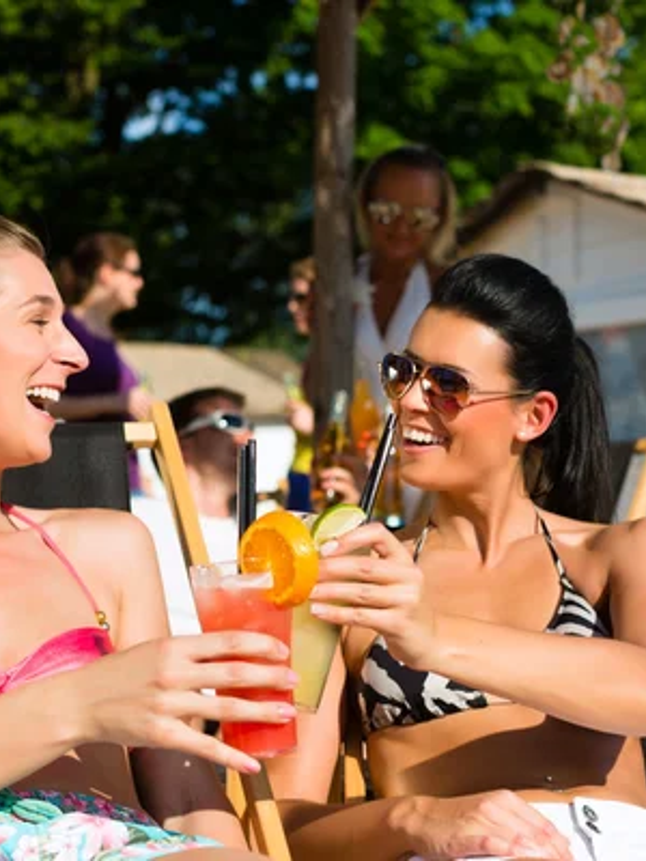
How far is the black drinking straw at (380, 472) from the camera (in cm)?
237.9
